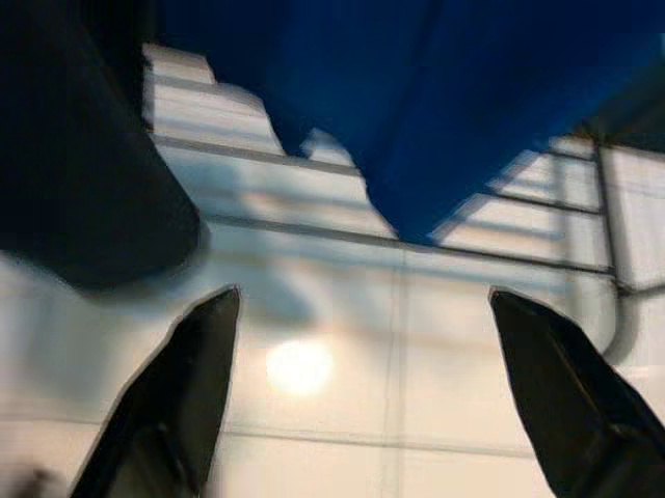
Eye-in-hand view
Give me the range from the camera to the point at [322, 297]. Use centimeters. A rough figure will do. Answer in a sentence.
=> The point at [322, 297] is at a depth of 62 centimeters.
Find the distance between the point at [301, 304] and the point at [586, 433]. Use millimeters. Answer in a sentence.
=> The distance separating the point at [301, 304] and the point at [586, 433] is roughly 546 millimeters.
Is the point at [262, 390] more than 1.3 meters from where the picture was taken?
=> No
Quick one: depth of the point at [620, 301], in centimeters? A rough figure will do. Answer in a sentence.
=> The point at [620, 301] appears at a camera distance of 65 centimeters.
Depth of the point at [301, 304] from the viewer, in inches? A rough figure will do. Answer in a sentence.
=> The point at [301, 304] is at a depth of 24 inches.
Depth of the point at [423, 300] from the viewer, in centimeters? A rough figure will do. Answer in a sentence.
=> Looking through the camera, the point at [423, 300] is about 66 centimeters away.
